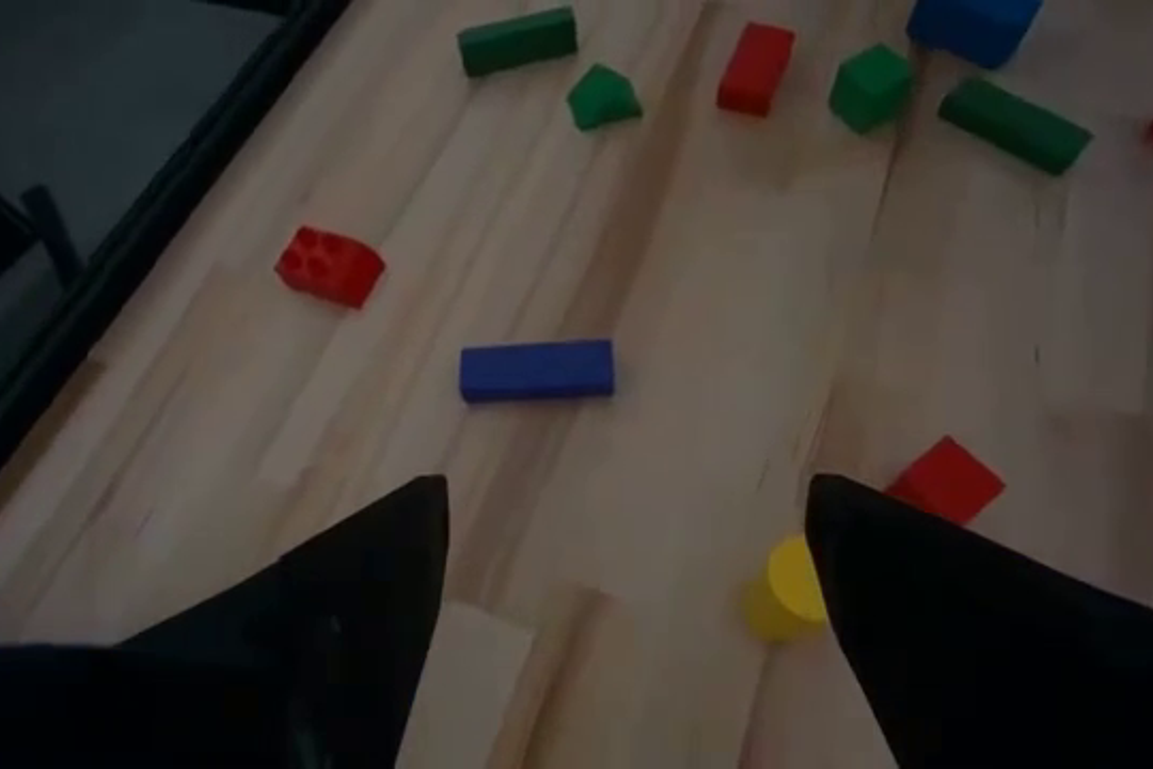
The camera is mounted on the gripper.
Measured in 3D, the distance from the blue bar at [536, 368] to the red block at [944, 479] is 18.3 cm.
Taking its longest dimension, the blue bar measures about 7.6 cm.
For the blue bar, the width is 2.8 cm.
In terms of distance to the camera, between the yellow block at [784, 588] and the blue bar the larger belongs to the blue bar.
